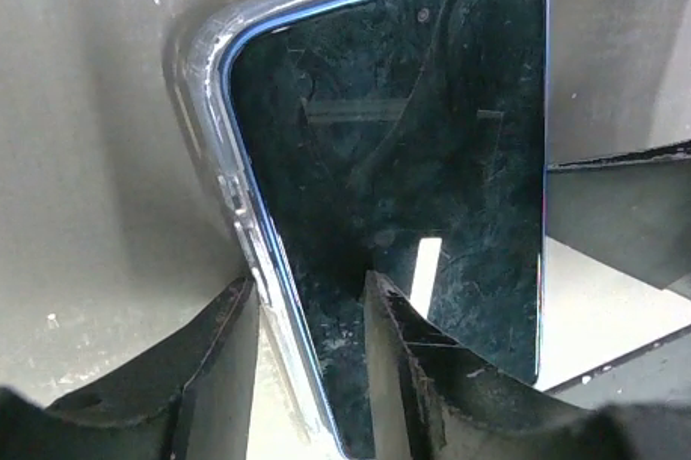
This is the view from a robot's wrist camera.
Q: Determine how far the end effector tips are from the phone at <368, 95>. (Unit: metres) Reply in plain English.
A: Distance from the claw tips to the phone at <368, 95> is estimated at 0.053 m.
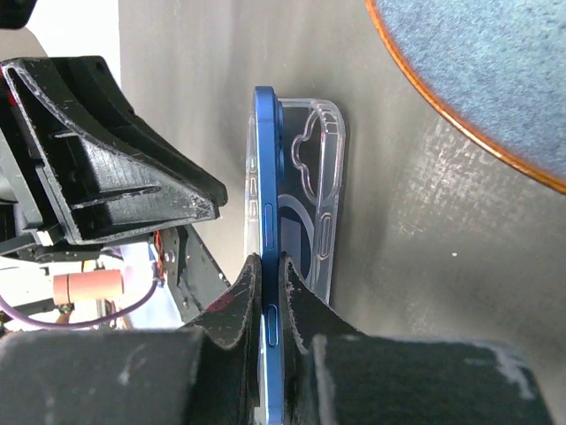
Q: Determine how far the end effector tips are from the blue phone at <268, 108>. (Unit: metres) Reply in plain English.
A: Distance from the claw tips to the blue phone at <268, 108> is estimated at 0.063 m.
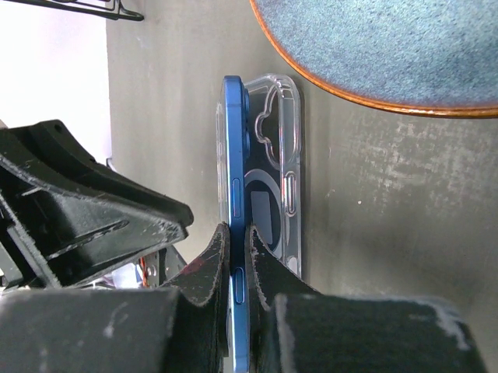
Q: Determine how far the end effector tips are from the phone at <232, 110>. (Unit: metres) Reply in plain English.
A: Distance from the claw tips to the phone at <232, 110> is estimated at 0.057 m.
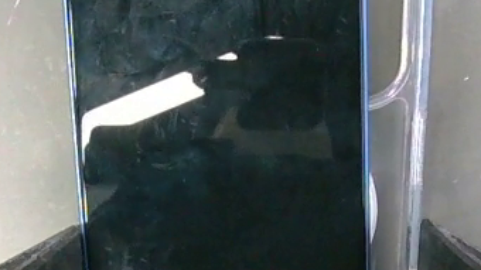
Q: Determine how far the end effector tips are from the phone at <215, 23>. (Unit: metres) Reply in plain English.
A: Distance from the claw tips to the phone at <215, 23> is estimated at 0.057 m.
